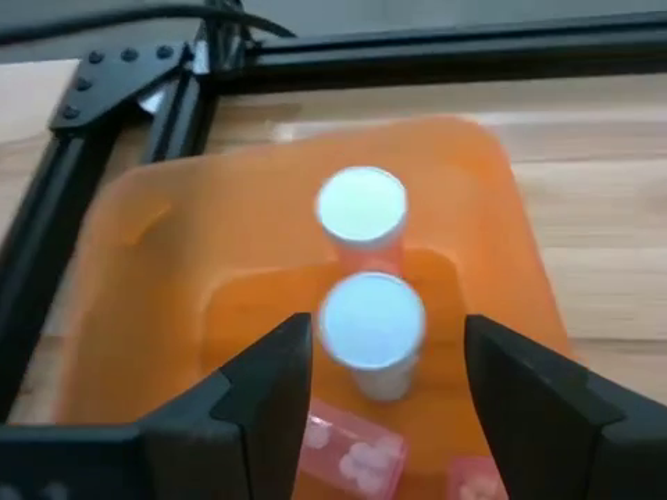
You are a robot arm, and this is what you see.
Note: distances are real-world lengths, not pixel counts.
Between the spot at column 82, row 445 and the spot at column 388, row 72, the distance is 23.0 centimeters.
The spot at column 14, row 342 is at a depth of 18.8 centimeters.
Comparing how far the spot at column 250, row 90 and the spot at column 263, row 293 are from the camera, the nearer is the spot at column 263, row 293.
